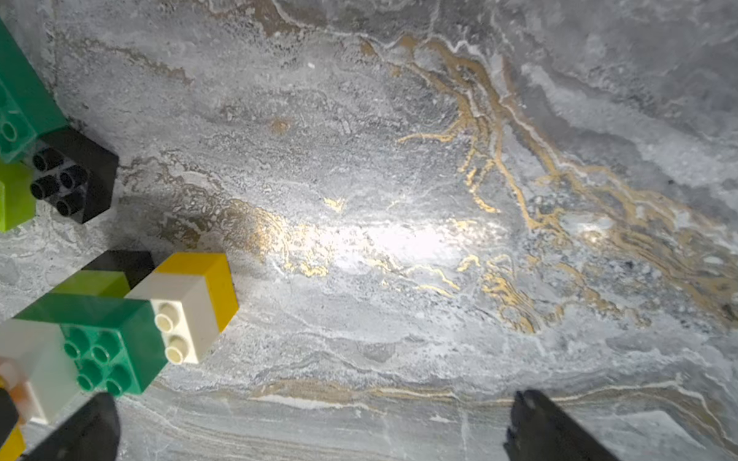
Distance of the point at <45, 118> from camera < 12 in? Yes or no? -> yes
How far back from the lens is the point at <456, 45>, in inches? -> 5.6 in
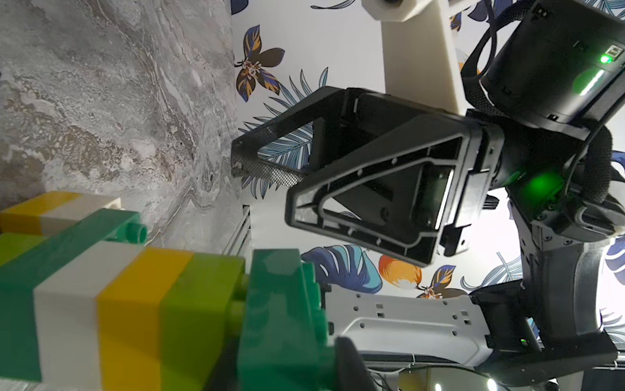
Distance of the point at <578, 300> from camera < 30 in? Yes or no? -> yes
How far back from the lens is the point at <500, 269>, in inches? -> 30.4 in
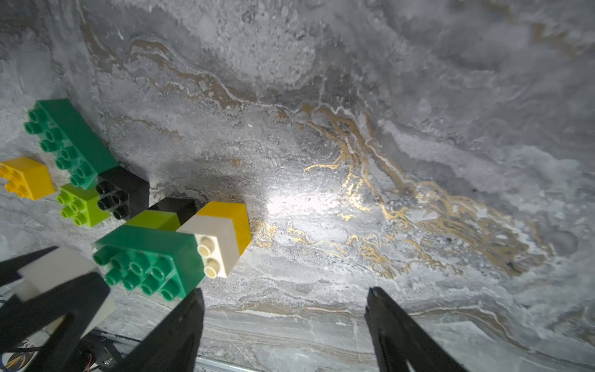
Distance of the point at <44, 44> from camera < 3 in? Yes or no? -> no
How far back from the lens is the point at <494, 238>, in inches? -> 4.5 in
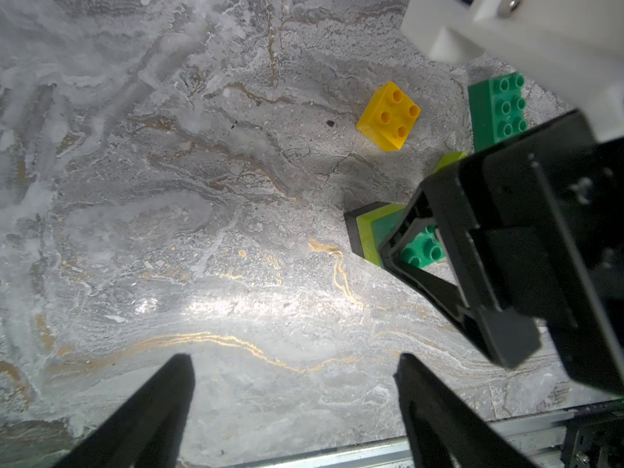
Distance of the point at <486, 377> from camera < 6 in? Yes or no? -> no
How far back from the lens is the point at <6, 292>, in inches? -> 5.7 in
